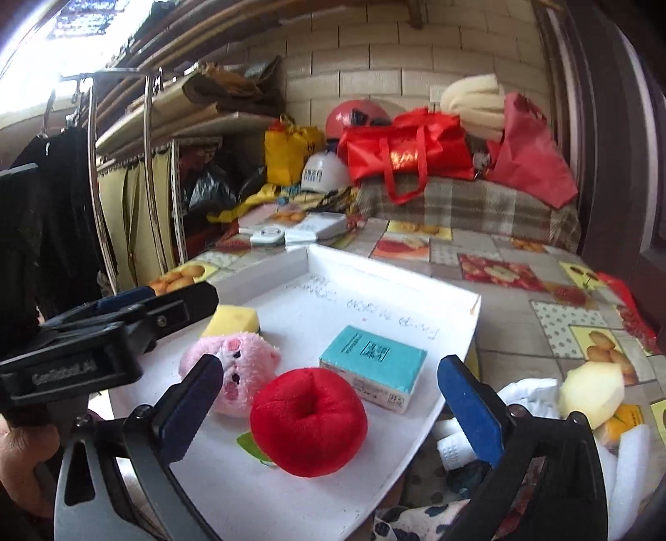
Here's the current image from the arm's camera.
Can you tell how far the teal pack at (374, 366) is from the camera?
[A] 30.7 centimetres [B] 17.3 centimetres [C] 9.8 centimetres [D] 54.3 centimetres
B
The red apple at (308, 420) and the pink plush at (237, 370): how much farther off is the second one?
[A] 5.0 centimetres [B] 7.6 centimetres [C] 2.2 centimetres [D] 3.3 centimetres
D
Please compare the point at (438, 219) and the white cloth at (529, 395) and say which is nearer to the camera.
[A] the point at (438, 219) [B] the white cloth at (529, 395)
B
